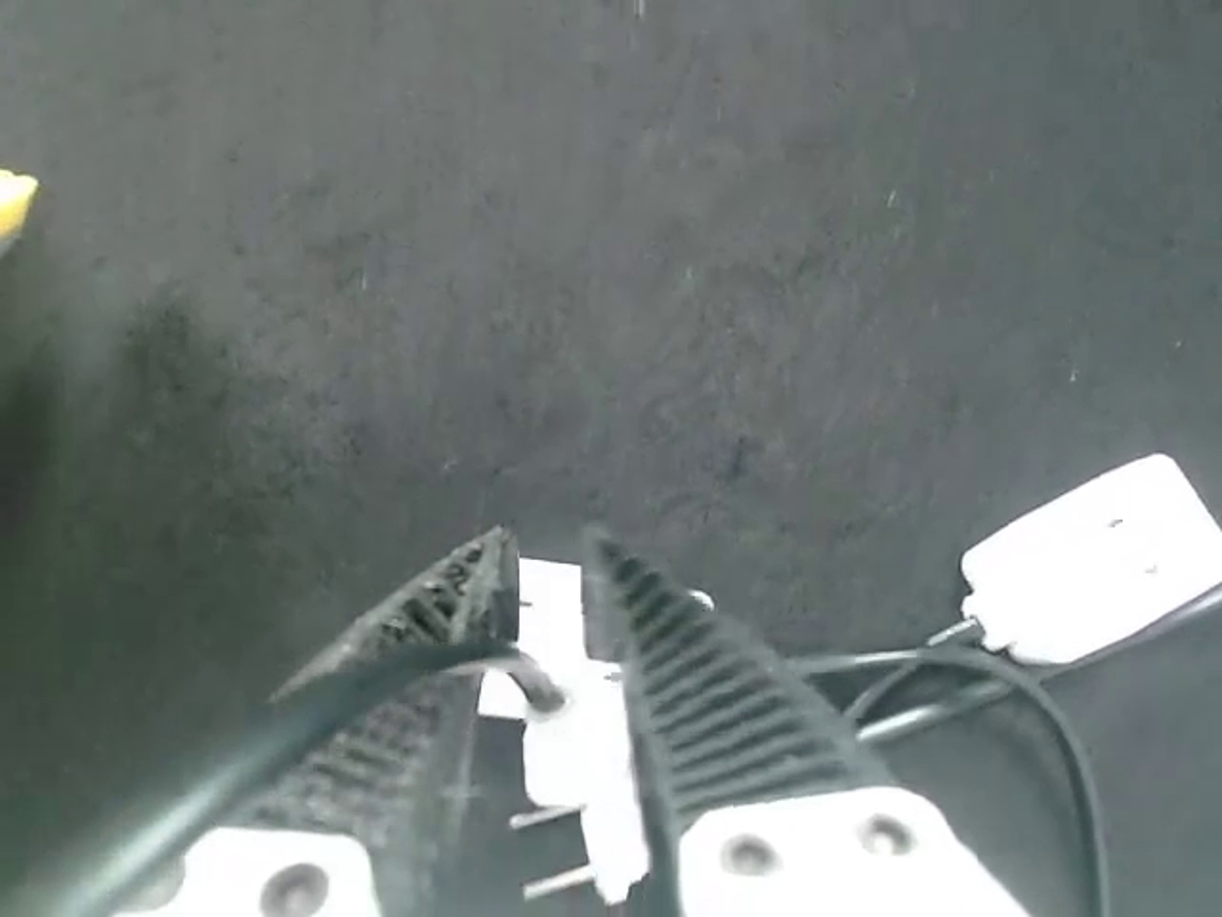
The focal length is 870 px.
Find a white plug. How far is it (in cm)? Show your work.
Location: (1079, 574)
Endpoints: (982, 625), (1206, 508)
Apparent span = √((1206 − 982)² + (625 − 508)²) = 253 px
Real span ≈ 5.4 cm
Distance = focal length × real span / apparent span = 870 × 5.4 / 253 = 18.6 cm
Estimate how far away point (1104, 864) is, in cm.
18.3
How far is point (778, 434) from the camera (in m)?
0.20
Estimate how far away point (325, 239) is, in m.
0.20
